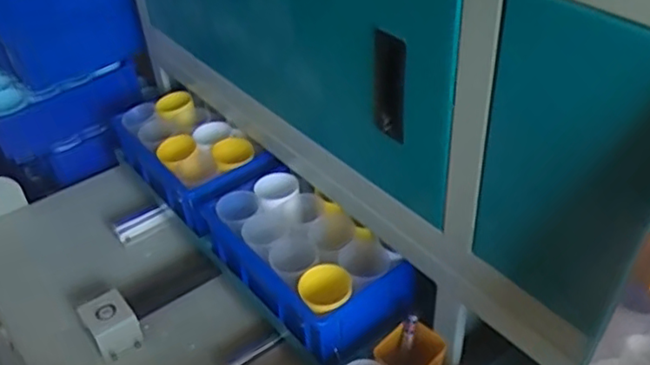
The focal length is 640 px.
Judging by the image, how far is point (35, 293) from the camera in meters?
1.08

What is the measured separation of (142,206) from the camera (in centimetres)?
103.7

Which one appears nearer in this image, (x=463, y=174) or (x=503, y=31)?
(x=503, y=31)

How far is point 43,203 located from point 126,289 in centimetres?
28.6

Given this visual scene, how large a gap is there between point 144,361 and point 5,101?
0.53m

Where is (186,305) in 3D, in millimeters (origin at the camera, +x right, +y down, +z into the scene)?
(-202, 179, 932)

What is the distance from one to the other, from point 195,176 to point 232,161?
6.3 cm

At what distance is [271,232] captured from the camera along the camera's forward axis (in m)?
0.84

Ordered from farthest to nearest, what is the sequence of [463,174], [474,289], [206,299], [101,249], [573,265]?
[101,249], [206,299], [474,289], [463,174], [573,265]

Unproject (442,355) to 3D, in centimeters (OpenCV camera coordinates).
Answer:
(13.9, 20.5, 75.5)

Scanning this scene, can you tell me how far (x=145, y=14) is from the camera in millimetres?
1134

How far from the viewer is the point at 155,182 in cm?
102.1

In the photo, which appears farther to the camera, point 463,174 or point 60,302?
point 60,302

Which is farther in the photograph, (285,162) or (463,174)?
(285,162)

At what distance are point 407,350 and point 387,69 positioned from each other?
1.158 ft

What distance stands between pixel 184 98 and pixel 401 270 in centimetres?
50.2

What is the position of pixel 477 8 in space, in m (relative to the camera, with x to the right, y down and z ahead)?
(0.120, -0.137, 0.502)

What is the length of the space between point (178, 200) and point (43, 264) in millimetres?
268

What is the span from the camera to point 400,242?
2.610ft

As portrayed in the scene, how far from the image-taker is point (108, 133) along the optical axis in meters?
1.15

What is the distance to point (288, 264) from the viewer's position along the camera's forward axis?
815 mm

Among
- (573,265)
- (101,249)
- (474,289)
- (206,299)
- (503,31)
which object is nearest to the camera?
(503,31)

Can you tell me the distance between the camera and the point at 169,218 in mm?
1061
